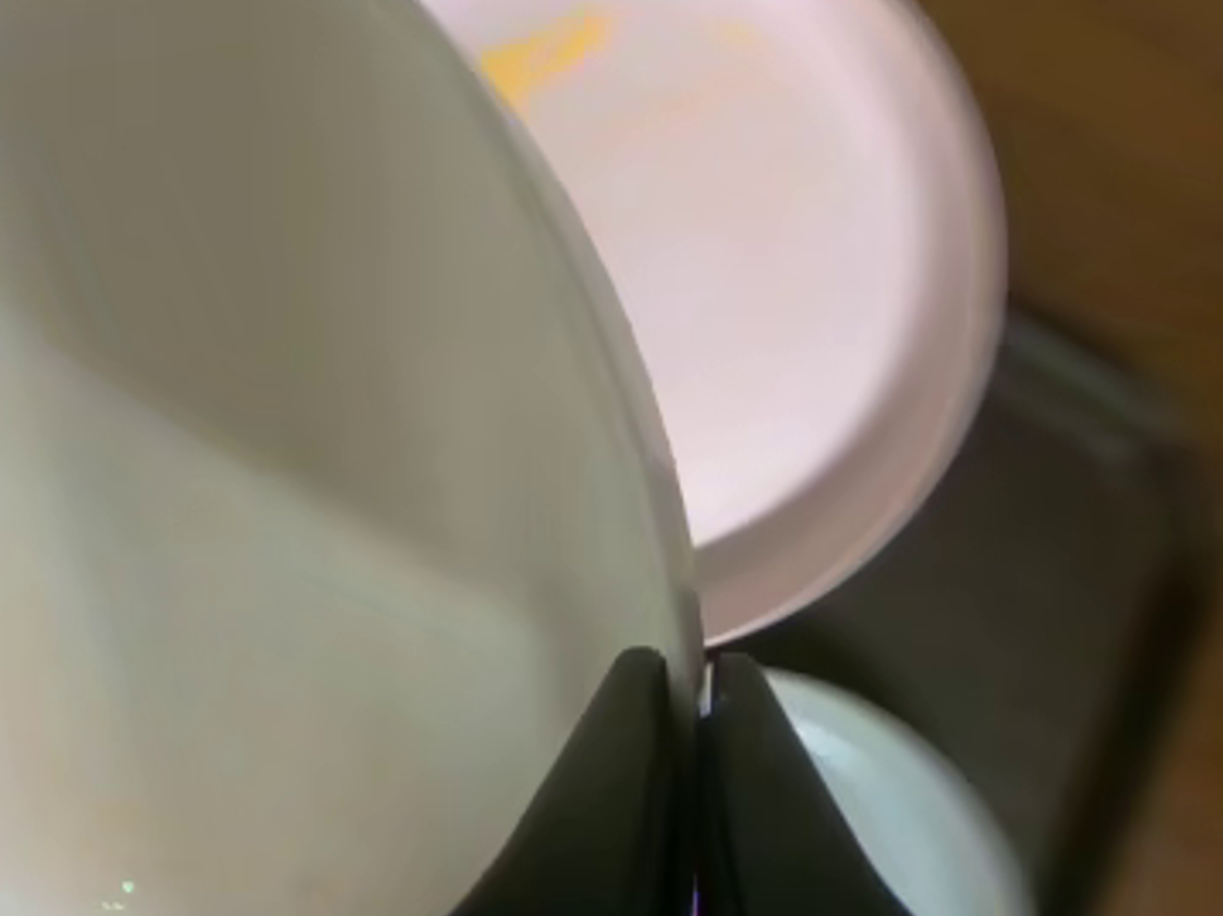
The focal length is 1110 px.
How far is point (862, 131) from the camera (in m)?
0.28
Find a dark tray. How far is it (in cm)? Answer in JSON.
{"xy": [1074, 586], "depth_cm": 31.7}
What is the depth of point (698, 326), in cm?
28.5
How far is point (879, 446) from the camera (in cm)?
28.5
